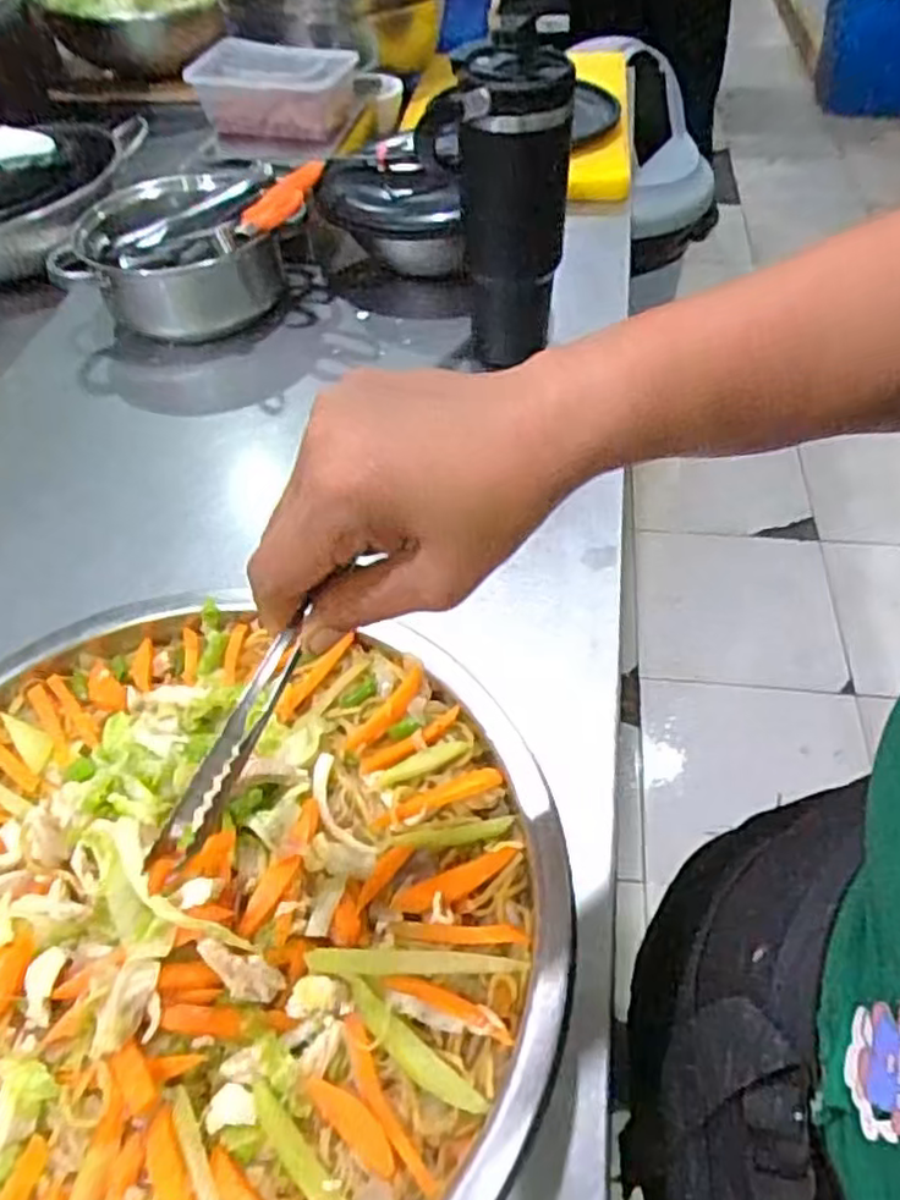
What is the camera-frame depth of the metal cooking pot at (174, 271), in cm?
81.4
